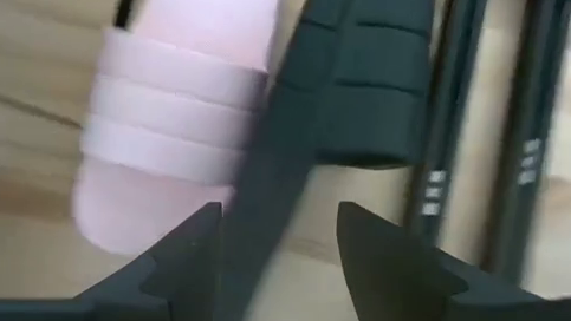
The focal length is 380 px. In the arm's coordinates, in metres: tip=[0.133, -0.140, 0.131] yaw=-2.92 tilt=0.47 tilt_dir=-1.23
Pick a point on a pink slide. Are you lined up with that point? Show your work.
Pink slide: pixel (182, 77)
Spot straight below the gripper: (281, 205)
Error right in the picture: about -0.051 m
Error up in the picture: about 0.067 m
Picture right, in the arm's axes = (cos(yaw), sin(yaw)) = (cos(-2.92), sin(-2.92)) = (-0.976, -0.220)
Picture up, in the arm's axes = (-sin(yaw), cos(yaw)) = (0.220, -0.976)
Move = error right * picture right + error up * picture up = -0.051 * (-0.976, -0.220) + 0.067 * (0.220, -0.976) = (0.065, -0.054) m
New position = tip + move = (0.133, -0.140) + (0.065, -0.054) = (0.198, -0.194) m
Distance to move = sqrt(0.065^2 + (-0.054)^2) = 0.085 m
Lined up (within 0.02 m)? 0.085 >= 0.02, so no
